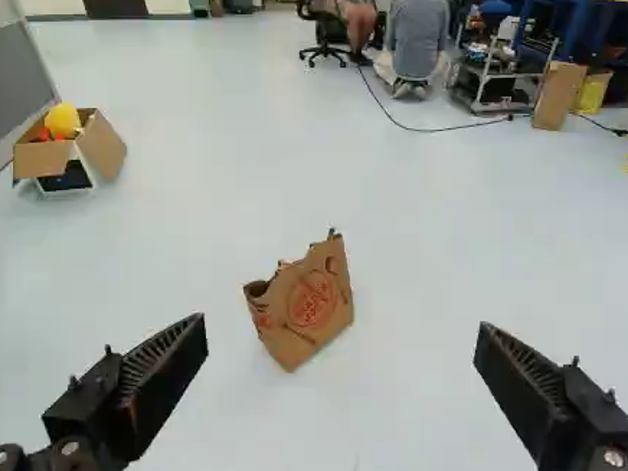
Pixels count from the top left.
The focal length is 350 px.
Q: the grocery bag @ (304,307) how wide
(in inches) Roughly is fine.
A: About 14 in, judging by the image.
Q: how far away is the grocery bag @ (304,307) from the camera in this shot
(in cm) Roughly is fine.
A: 101 cm or so.
